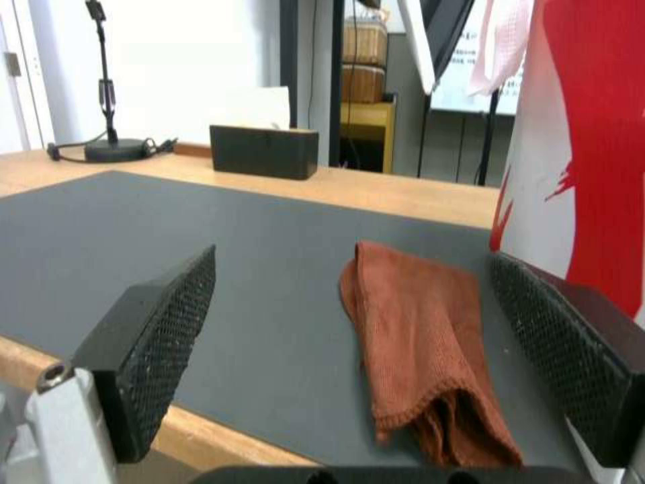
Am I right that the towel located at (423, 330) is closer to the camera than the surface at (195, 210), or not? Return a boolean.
True

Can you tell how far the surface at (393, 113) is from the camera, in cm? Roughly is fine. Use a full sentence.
Looking through the camera, the surface at (393, 113) is about 225 cm away.

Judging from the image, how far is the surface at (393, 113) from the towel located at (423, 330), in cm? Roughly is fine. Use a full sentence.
Between the surface at (393, 113) and the towel located at (423, 330), the distance is 217 cm.

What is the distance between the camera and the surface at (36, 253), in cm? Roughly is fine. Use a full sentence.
The range from the camera to the surface at (36, 253) is 41 cm.

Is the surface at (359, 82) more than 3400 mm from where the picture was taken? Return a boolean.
False

